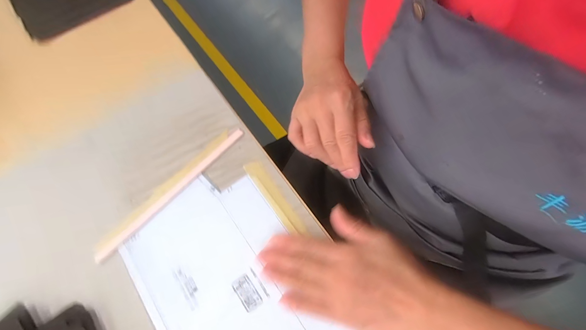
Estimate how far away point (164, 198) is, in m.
0.314
